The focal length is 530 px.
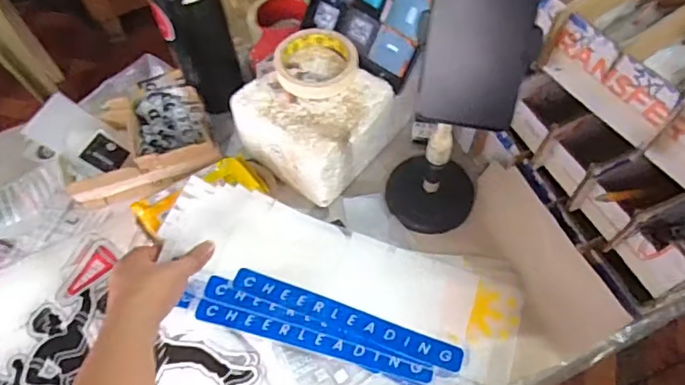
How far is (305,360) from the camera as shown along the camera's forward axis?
56.3 cm

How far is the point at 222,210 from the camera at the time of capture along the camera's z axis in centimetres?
60.5

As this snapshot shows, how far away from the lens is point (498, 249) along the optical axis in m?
0.63

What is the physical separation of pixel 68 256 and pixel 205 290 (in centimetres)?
19.1

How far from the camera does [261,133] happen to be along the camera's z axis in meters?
0.62

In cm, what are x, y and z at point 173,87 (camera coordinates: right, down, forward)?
(-22.3, -13.9, 70.2)

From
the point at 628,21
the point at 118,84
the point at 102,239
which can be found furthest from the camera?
the point at 118,84

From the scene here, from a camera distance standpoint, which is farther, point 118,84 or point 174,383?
point 118,84

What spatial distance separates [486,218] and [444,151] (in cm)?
12.8

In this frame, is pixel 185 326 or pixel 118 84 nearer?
pixel 185 326

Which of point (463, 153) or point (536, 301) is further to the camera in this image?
point (463, 153)

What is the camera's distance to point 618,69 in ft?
1.57

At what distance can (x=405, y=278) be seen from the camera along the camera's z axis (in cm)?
61.5

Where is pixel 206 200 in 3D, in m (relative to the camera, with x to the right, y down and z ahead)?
(-0.152, 0.009, 0.595)

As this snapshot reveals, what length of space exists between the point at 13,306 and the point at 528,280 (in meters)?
0.58

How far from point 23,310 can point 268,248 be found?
0.28m

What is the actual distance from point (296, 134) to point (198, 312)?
0.23 meters

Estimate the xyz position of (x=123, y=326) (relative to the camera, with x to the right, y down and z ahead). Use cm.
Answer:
(-17.3, 10.6, 41.9)

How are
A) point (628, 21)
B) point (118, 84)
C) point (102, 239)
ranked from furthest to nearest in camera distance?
point (118, 84), point (102, 239), point (628, 21)

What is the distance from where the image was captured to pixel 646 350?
1.39 metres

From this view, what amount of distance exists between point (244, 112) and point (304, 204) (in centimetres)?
13.9

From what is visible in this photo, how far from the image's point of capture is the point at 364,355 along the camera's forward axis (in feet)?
1.85

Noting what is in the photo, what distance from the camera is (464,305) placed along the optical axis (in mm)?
591
